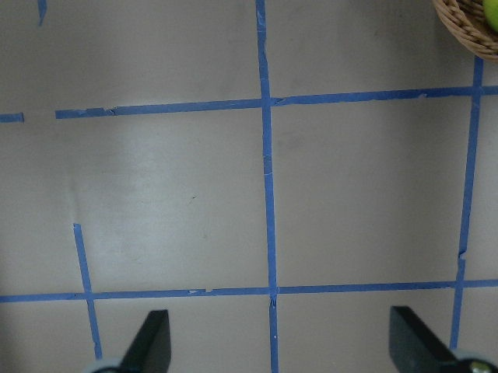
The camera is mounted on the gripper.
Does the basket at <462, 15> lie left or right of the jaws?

right

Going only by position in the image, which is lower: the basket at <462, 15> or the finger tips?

the finger tips

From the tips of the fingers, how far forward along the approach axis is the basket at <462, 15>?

approx. 7.0 in

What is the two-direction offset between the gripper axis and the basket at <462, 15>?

7.0 in to the right and 7.7 in up

